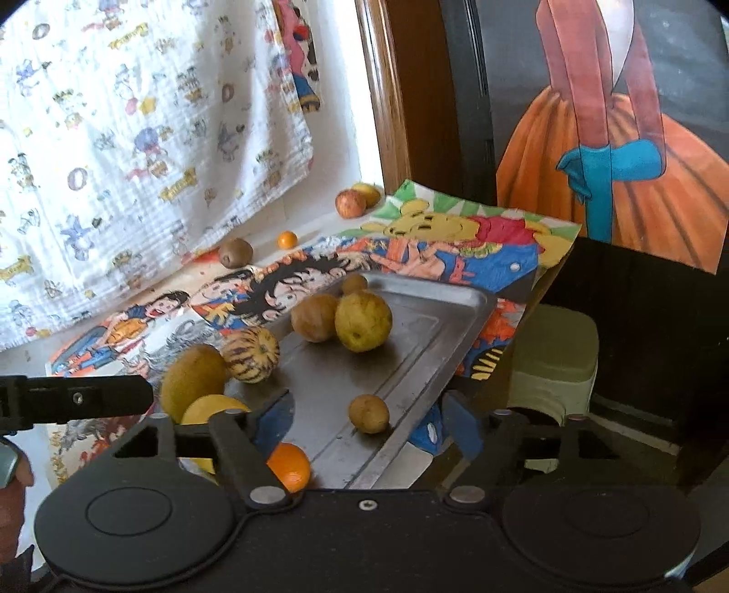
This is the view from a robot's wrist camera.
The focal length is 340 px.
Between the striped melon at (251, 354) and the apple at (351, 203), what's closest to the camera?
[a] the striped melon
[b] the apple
[a]
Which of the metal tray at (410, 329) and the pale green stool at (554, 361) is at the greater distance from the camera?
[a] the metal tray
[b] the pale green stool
[b]
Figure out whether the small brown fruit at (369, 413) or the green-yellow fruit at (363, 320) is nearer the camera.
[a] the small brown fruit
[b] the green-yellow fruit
[a]
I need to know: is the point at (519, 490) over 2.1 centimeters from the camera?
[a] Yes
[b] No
[a]
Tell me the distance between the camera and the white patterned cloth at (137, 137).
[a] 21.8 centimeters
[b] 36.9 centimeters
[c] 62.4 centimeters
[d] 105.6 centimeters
[b]
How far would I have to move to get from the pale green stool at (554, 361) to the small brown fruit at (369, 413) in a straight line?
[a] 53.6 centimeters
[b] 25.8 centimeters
[a]
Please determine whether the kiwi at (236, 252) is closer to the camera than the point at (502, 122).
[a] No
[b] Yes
[b]
